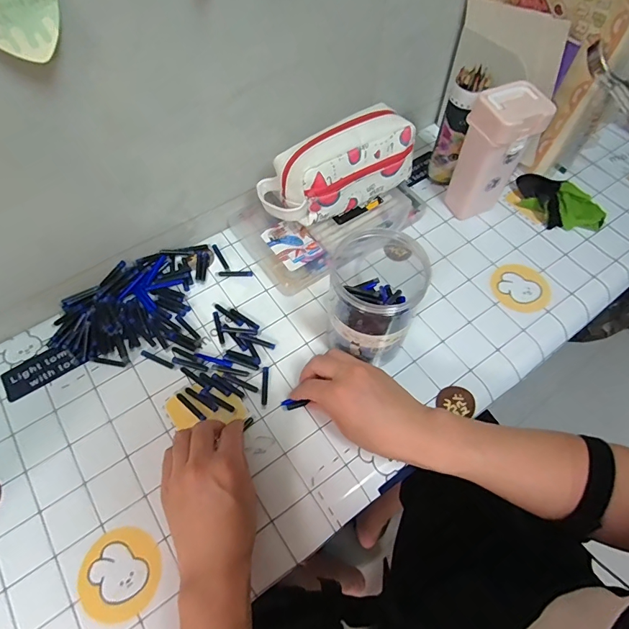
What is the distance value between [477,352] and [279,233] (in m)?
0.31

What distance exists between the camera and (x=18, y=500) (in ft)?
1.42

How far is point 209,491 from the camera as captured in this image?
0.36m

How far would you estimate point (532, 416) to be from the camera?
6.538ft

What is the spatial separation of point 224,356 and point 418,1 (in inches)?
21.00

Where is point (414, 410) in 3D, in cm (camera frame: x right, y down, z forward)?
(10.0, 9.6, 40.8)

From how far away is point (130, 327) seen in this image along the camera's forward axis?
1.718ft

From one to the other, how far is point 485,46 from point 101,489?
0.77 metres

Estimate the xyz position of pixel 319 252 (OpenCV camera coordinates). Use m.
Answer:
(0.007, -0.086, 0.563)

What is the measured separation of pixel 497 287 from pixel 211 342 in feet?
1.31

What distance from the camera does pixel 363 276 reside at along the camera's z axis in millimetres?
579

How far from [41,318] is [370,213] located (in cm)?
46.5

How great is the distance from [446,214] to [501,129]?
0.544 ft

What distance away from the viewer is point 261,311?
547 millimetres

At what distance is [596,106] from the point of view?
58.1 centimetres

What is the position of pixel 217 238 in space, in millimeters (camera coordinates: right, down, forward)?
(-145, -113, 612)

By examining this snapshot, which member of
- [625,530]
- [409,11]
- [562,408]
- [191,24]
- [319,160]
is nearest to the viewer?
[625,530]

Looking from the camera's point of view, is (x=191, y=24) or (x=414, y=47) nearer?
(x=191, y=24)

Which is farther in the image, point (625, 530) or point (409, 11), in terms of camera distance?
point (409, 11)

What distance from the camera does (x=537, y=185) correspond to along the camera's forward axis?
2.103 feet

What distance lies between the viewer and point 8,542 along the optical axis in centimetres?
41.6

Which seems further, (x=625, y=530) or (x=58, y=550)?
(x=58, y=550)

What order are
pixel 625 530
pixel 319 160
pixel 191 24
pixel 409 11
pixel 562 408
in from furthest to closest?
pixel 562 408, pixel 409 11, pixel 319 160, pixel 191 24, pixel 625 530
